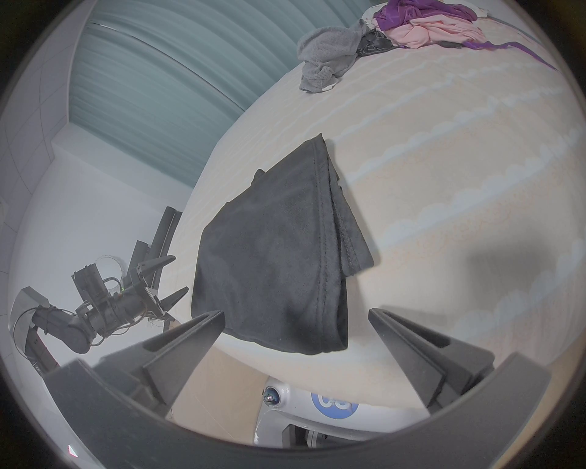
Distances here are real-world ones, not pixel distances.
**How far is the spot at pixel (319, 125) to the spot at pixel (392, 262)?**
0.237 meters

**Checking: how far is the spot at pixel (213, 186) from the spot at pixel (163, 164)?**
2.235 meters

**Estimate how far from the lens the spot at pixel (392, 262) is.**
0.101 meters

**Which is closer to the camera if you compare the spot at pixel (319, 125) and the spot at pixel (213, 186)?**
The spot at pixel (319, 125)

**depth check: the spot at pixel (264, 89) beyond the spot at pixel (163, 164)?**
No

